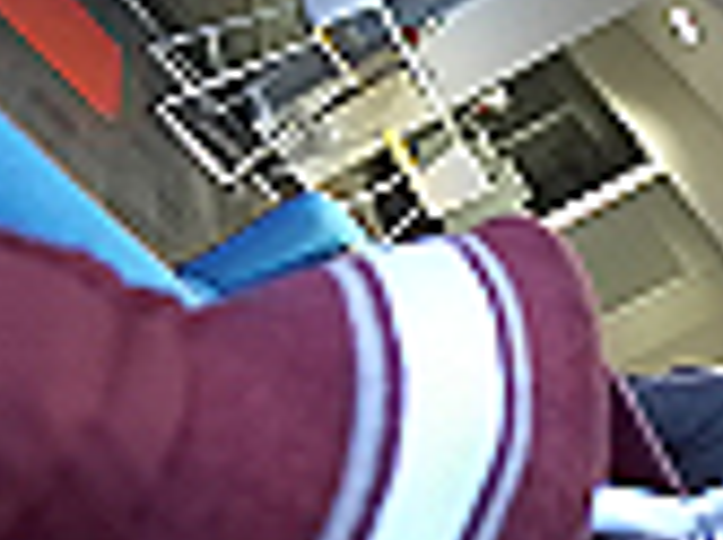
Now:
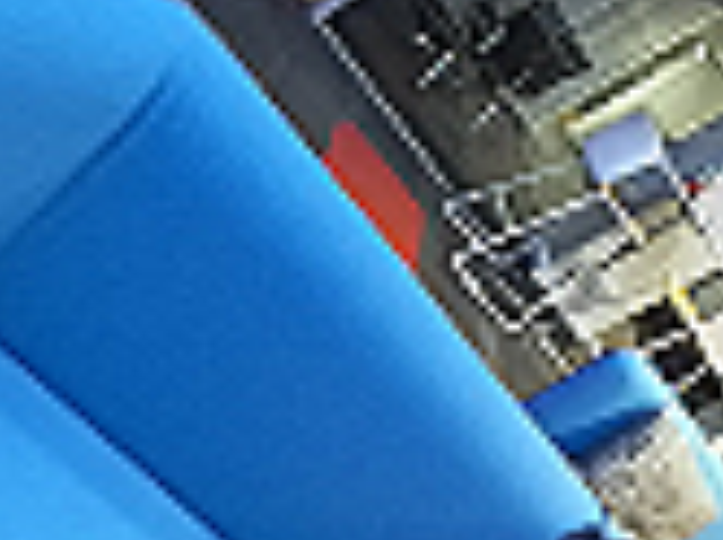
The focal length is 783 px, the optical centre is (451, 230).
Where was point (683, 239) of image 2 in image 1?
[400, 88]
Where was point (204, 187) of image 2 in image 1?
out of view
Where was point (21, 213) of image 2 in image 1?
out of view
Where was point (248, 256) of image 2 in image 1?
out of view
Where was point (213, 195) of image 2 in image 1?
out of view
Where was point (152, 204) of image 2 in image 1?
out of view
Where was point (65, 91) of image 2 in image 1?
out of view
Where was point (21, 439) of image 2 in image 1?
out of view
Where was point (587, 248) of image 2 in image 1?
[308, 96]
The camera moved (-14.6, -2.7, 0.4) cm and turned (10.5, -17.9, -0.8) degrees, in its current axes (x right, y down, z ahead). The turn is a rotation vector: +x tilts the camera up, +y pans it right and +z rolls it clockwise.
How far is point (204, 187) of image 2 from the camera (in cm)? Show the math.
Match in image 1: out of view, so can't triangulate
Estimated depth ≈ 71.5 cm
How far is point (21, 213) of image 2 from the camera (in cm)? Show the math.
Match in image 1: out of view, so can't triangulate
Estimated depth ≈ 69.7 cm
